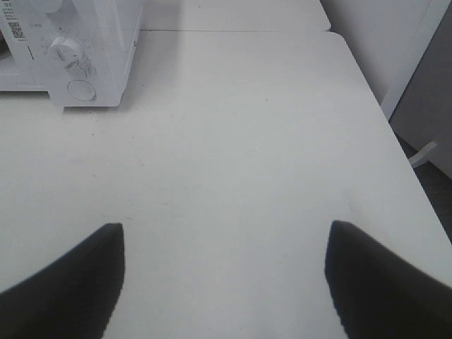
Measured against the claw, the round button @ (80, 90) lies left.
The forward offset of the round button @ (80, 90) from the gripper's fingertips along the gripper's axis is 392 millimeters.
